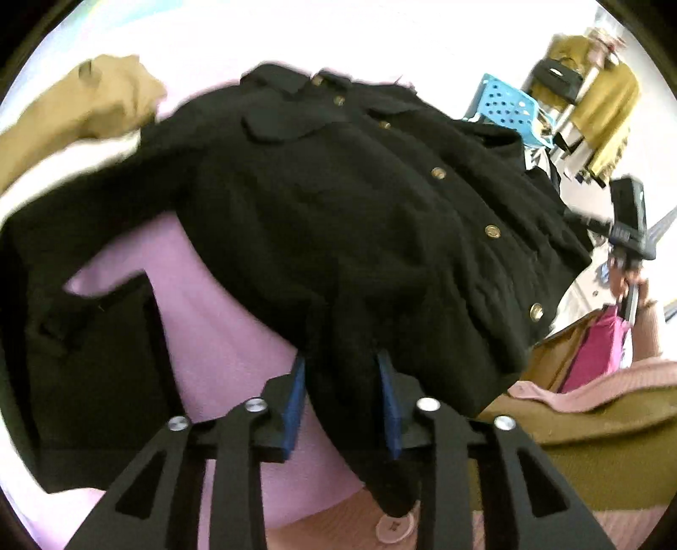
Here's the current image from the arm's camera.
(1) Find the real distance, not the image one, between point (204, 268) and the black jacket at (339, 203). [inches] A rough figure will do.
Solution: Roughly 4 inches
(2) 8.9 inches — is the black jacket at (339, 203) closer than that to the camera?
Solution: Yep
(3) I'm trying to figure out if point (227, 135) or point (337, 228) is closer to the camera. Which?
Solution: Point (337, 228)
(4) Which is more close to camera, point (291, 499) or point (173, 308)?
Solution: Point (291, 499)
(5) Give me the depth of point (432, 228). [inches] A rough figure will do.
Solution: Roughly 7 inches
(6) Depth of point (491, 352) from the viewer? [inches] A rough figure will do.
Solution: Roughly 6 inches
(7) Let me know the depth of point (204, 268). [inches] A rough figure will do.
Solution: Roughly 6 inches
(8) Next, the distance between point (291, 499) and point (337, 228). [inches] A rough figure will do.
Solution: Roughly 7 inches
